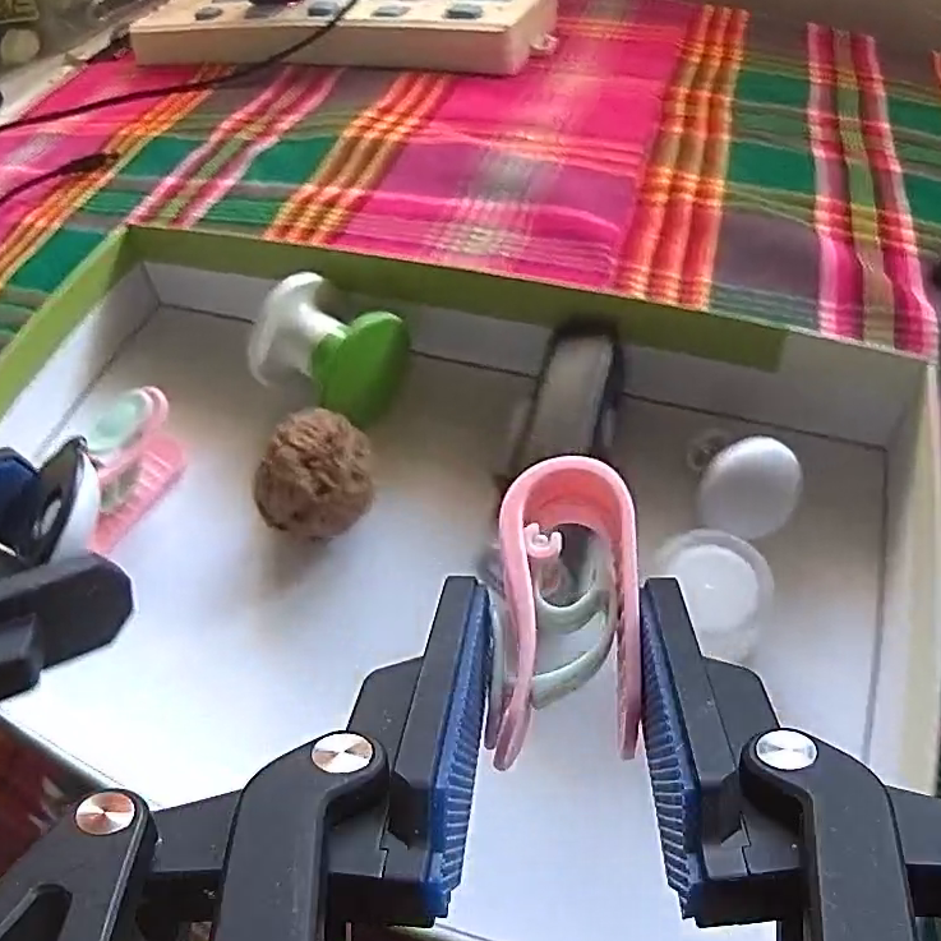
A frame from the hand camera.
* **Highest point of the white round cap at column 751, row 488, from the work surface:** 0.03m
